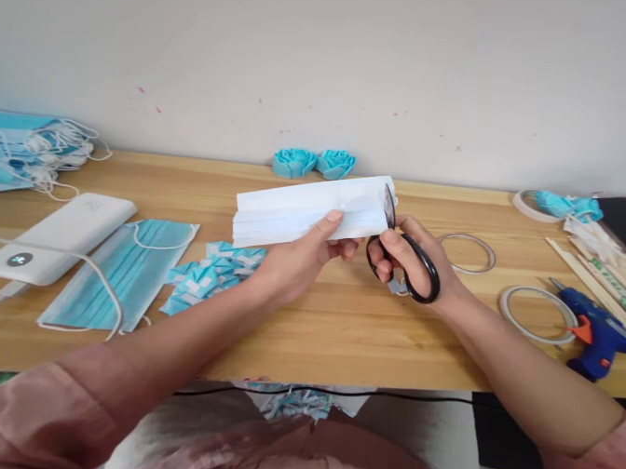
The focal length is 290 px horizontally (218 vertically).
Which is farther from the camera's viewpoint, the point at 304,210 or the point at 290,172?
the point at 290,172

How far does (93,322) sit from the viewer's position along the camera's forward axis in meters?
0.312

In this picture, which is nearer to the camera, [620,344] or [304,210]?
[304,210]

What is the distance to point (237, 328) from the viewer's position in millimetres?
275

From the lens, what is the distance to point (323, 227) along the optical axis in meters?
0.270

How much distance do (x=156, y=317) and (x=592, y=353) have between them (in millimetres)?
466

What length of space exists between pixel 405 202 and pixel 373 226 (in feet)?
0.762

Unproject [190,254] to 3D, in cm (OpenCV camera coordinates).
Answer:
(-14.8, 3.2, 37.1)

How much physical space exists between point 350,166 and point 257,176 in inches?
6.00

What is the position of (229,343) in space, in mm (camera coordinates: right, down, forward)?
(-76, 133, 284)

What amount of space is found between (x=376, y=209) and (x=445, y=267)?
96 mm

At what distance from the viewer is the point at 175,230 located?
0.391 meters

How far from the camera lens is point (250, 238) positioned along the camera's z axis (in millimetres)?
284

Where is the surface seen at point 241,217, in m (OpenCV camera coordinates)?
(-0.070, -0.023, 0.294)

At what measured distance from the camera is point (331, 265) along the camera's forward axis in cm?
38.1

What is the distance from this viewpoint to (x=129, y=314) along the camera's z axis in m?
0.316

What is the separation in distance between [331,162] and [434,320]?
1.062 feet

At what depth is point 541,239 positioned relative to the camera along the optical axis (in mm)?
437

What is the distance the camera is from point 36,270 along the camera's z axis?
325mm

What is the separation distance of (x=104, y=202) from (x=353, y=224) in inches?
12.45
